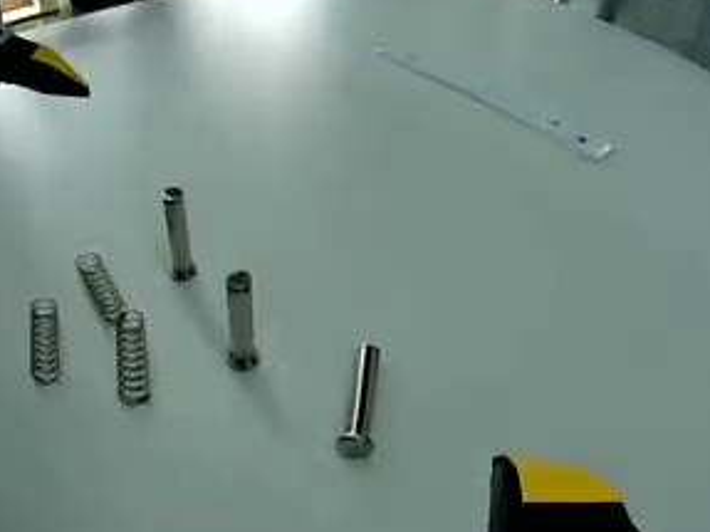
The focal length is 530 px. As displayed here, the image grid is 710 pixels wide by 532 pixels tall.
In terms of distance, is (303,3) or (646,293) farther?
(303,3)

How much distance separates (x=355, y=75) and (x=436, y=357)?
371 millimetres

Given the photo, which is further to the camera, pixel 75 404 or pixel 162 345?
pixel 162 345

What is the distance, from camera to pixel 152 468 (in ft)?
0.69

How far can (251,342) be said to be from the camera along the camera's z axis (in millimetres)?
252

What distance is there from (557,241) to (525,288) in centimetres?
6.3

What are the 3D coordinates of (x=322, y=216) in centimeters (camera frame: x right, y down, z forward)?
(-2.2, -3.4, 35.8)

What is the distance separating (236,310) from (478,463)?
0.14m

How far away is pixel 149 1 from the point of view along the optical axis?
2.466 ft

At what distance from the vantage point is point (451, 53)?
632 millimetres

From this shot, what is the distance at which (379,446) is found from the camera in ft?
0.78

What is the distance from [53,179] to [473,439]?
1.153 ft

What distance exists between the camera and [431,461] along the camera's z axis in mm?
234

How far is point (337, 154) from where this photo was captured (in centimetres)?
41.9

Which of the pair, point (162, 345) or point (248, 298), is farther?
point (162, 345)

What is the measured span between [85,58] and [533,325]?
22.84 inches

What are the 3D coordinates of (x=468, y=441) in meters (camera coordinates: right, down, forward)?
(0.058, 0.084, 0.243)

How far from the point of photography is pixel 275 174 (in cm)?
39.1

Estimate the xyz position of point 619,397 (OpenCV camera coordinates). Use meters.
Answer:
(0.155, 0.076, 0.269)

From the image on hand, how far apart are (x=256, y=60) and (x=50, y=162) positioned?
0.901ft

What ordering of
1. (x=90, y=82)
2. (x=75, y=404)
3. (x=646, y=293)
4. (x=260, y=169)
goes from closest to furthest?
(x=75, y=404)
(x=646, y=293)
(x=260, y=169)
(x=90, y=82)

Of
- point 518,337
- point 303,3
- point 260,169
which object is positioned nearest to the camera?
point 518,337

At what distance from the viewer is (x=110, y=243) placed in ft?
1.03
